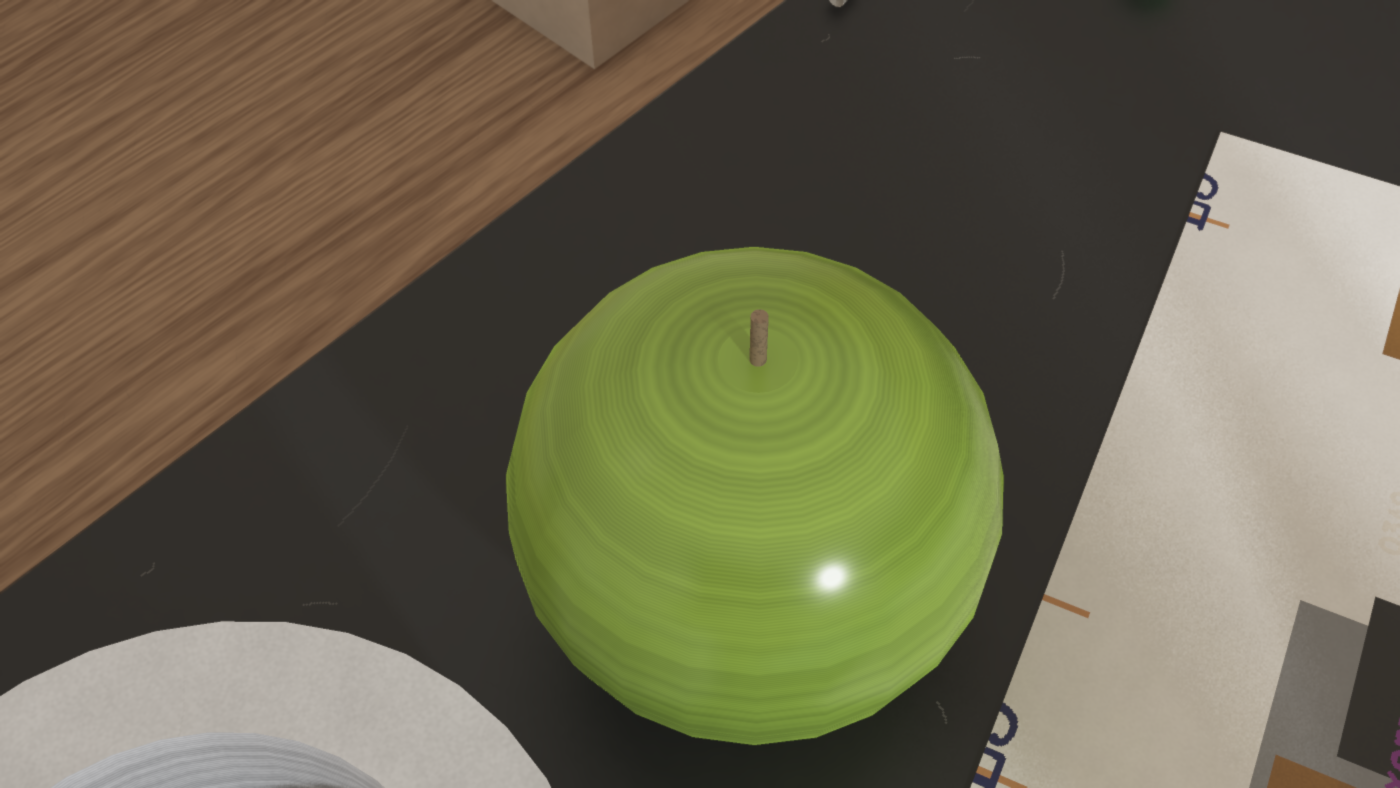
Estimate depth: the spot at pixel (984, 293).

Around 12.3 inches.

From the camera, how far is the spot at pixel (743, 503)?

Around 8.0 inches.

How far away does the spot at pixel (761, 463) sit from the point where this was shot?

Around 8.0 inches.

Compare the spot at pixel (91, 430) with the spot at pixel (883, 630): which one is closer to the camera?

The spot at pixel (883, 630).

